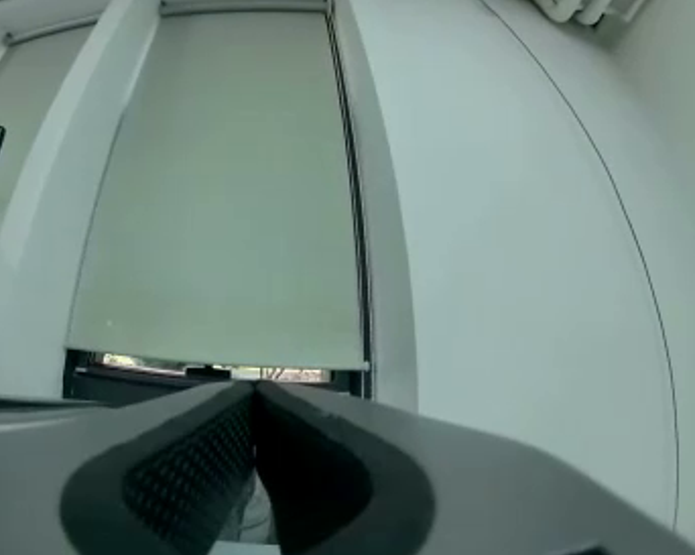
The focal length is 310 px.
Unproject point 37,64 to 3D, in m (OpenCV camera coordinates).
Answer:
(-1.241, -0.891, 0.659)

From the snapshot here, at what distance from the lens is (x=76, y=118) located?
1.571 feet

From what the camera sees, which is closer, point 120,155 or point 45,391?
point 45,391

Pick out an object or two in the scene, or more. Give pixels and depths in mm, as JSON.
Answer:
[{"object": "roller blind", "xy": [218, 190], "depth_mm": 709}]

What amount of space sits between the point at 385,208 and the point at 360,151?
0.27 metres

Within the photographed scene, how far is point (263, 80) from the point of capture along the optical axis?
0.84 m

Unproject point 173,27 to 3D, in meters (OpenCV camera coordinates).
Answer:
(-0.623, -0.984, 0.828)

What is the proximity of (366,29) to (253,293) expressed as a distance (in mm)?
798

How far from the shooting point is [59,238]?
484 mm

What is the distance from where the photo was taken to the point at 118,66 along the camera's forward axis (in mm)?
618

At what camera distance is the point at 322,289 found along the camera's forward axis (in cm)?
71.5

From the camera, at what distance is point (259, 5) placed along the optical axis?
924 mm

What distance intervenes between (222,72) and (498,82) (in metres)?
0.87

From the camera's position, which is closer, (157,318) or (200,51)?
(157,318)

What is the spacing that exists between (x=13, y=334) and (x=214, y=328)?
0.42 m

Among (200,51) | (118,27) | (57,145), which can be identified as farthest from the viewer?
(200,51)

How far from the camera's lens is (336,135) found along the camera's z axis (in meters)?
0.84

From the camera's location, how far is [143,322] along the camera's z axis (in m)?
0.59
